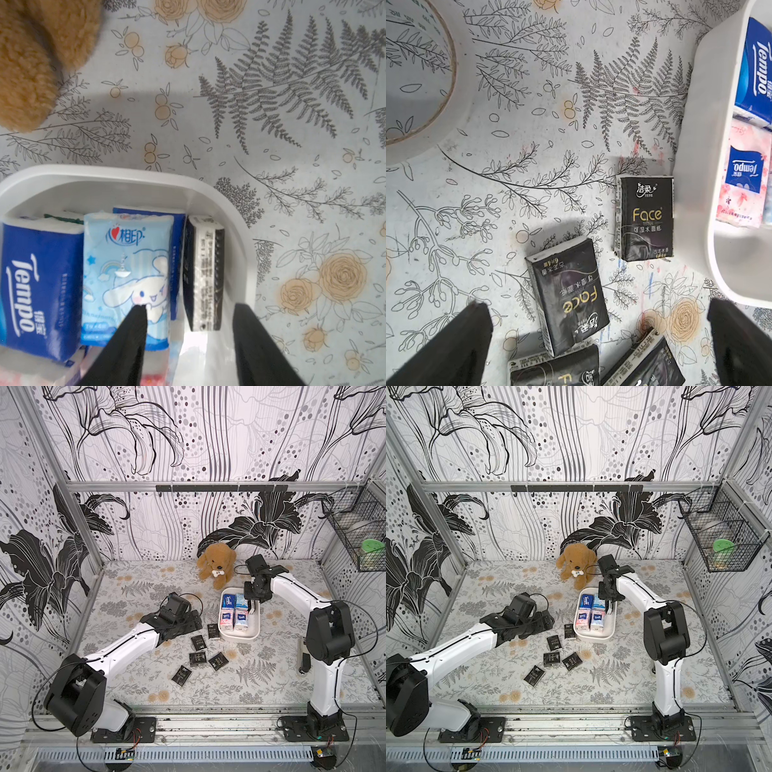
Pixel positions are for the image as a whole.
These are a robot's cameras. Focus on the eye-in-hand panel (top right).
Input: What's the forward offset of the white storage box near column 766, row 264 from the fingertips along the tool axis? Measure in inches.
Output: 5.8
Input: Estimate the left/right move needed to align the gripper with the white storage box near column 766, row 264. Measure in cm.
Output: right: 18.4
